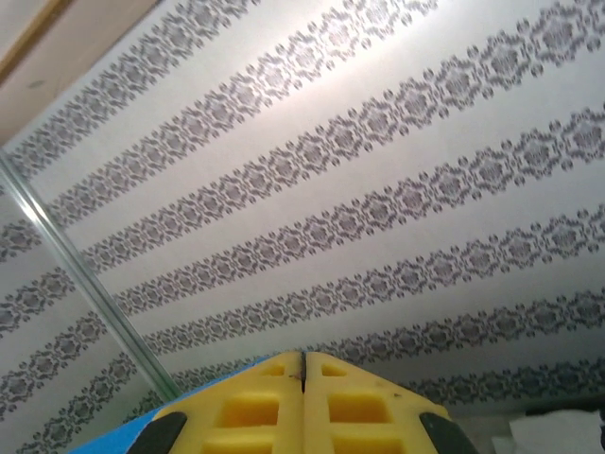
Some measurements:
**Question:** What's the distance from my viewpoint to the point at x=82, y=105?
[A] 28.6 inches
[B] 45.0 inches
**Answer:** A

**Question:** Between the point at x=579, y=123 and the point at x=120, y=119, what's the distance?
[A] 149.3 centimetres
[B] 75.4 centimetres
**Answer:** B

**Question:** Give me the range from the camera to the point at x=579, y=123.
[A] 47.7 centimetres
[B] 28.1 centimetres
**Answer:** A

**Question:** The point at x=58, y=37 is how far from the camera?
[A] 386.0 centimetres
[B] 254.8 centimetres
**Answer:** B

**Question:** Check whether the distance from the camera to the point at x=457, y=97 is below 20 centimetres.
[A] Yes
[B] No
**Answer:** B

